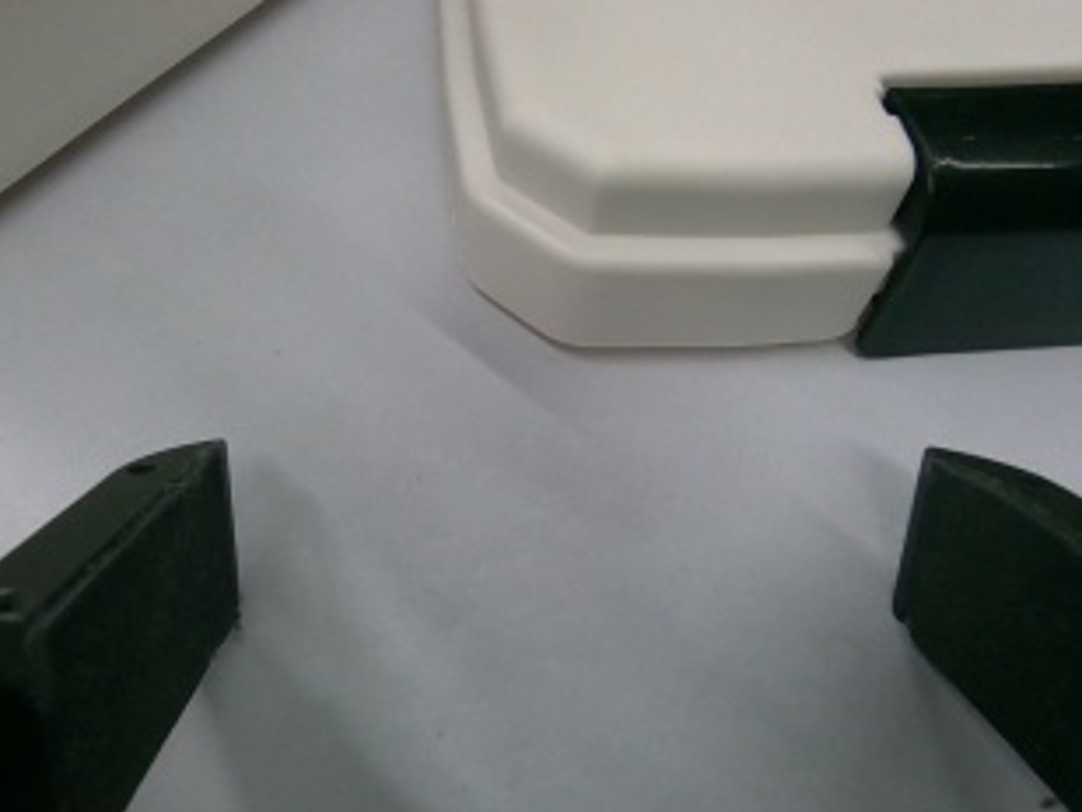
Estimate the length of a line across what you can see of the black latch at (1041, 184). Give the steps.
True span ≈ 3.7 cm
Edge pixels: (1038, 87), (1048, 345)
Span in the image = √((1048 − 1038)² + (345 − 87)²) = 258 px
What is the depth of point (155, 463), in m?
0.078
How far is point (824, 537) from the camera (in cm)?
10.2
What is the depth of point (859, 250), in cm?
9.8
